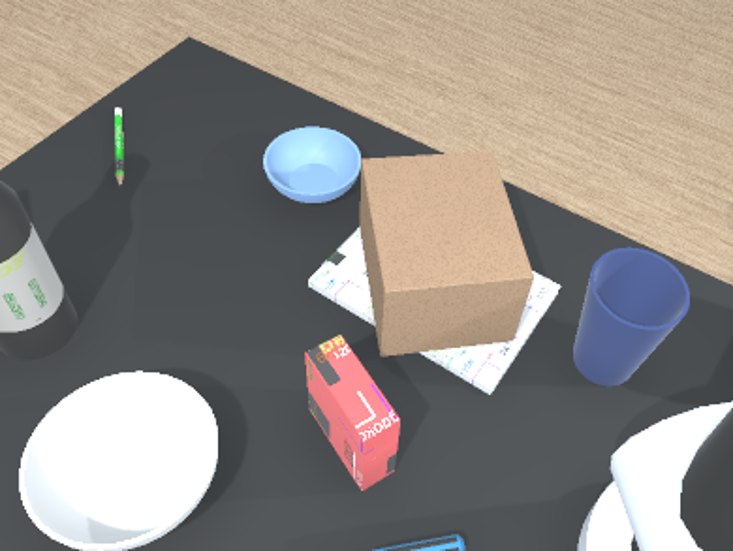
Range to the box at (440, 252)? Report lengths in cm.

around 55.7 cm

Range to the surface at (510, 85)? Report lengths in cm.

around 219.9 cm

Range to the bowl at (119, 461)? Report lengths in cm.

around 56.1 cm

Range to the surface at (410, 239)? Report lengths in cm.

around 56.4 cm

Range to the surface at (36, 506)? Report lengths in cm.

around 50.9 cm

